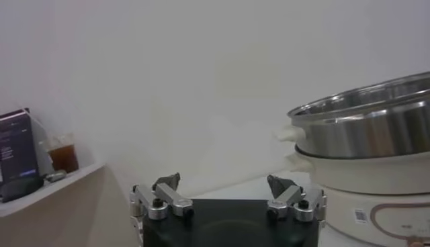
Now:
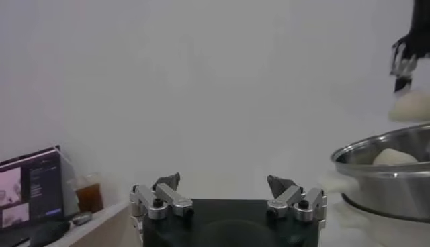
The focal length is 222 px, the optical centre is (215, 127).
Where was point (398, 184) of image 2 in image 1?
[337, 128]
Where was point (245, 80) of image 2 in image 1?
[218, 41]
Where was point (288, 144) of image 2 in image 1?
[258, 106]
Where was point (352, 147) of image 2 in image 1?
[309, 106]
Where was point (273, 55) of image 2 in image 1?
[246, 16]
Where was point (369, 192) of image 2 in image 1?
[315, 139]
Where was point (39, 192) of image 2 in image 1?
[10, 155]
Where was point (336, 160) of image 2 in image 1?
[294, 115]
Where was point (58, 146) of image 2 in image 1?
[27, 109]
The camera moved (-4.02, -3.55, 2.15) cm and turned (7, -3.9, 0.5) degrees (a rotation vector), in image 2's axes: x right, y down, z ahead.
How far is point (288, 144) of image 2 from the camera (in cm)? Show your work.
In image 1: (258, 106)
Lens distortion: small
Without the rotation = (258, 106) rotated by (-7, 3.9, -0.5) degrees = (274, 133)
Shift in x = 274 - 288 = -14 px
Pixels from centre = 274 - 215 = 59 px
Depth = (focal length * move right - pixels from centre * move ahead) / shift = (222 * (-4.02) - 59 * 2.15) / (-14) = (-892.44 - 126.85) / (-14) = -1019.29 / (-14) = 72.8 cm
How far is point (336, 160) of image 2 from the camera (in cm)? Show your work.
In image 1: (294, 115)
Lens distortion: small
Without the rotation = (294, 115) rotated by (-7, 3.9, -0.5) degrees = (312, 141)
Shift in x = 312 - 336 = -24 px
Pixels from centre = 312 - 215 = 97 px
Depth = (focal length * move right - pixels from centre * move ahead) / shift = (222 * (-4.02) - 97 * 2.15) / (-24) = (-892.44 - 208.55) / (-24) = -1100.99 / (-24) = 45.9 cm
